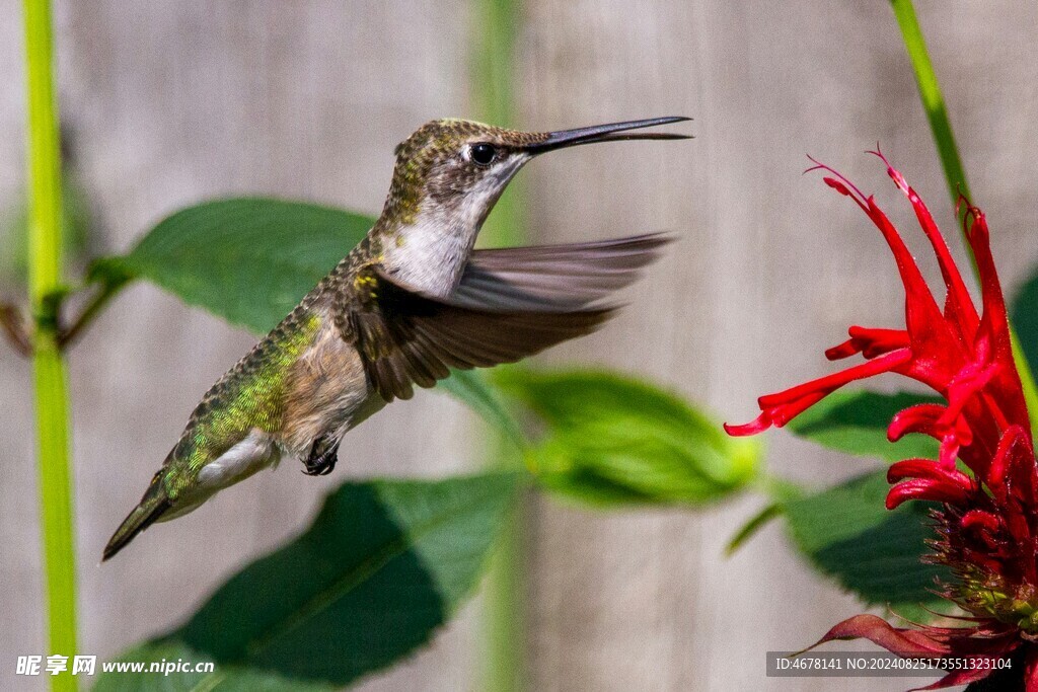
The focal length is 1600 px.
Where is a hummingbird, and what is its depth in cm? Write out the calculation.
Pixel: (401, 312)
Opposite edges: (102, 553), (684, 118)
Size in the image = √((684 - 102)² + (553 - 118)²) = 727 px
True size ≈ 8.9 cm
Distance = focal length · true size / size in the image = 1600 · 8.9 / 727 = 19.6 cm
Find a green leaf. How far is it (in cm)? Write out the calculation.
Pixel: (242, 256)
Opposite edges: (90, 273), (358, 242)
Size in the image = √((358 - 90)² + (273 - 242)²) = 270 px
True size ≈ 3.2 cm
Distance = focal length · true size / size in the image = 1600 · 3.2 / 270 = 19.0 cm
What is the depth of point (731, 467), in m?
0.241
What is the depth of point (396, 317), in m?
0.187
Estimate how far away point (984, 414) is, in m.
0.177
